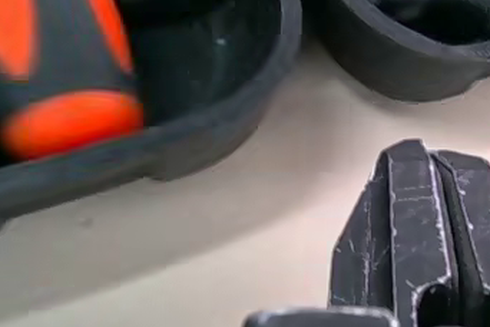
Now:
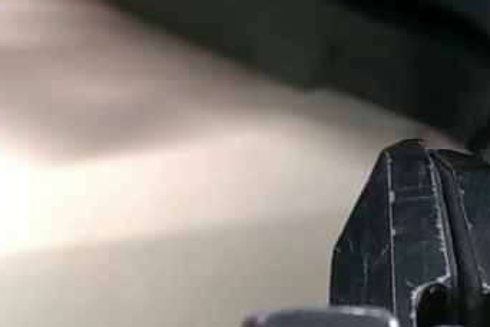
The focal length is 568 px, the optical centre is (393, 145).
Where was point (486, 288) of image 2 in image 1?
on the gripper
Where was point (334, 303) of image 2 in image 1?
on the gripper
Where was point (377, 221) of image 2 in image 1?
on the gripper
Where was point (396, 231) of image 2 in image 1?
on the gripper
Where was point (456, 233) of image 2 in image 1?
on the gripper
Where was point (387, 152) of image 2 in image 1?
on the gripper
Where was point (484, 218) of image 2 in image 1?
on the gripper
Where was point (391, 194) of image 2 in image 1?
on the gripper
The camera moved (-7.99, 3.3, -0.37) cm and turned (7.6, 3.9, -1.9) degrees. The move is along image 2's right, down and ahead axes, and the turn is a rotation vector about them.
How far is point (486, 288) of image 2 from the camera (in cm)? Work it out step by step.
Match in image 1: it moves with the camera, so can't triangulate
Depth by eye ≈ 6.0 cm
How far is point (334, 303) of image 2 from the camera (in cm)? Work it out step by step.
Match in image 1: it moves with the camera, so can't triangulate
Depth by eye ≈ 6.0 cm
